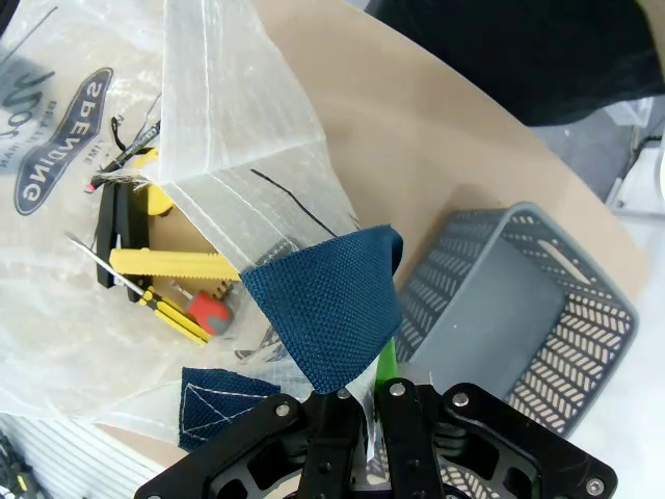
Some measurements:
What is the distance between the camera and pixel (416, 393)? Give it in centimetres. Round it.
10 cm.
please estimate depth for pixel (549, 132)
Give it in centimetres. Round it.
115 cm.
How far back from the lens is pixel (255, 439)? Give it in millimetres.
90 mm.
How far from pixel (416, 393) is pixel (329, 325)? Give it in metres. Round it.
0.03 m.
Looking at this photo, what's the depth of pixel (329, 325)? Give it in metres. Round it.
0.10 m.
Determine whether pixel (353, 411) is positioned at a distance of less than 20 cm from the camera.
Yep.
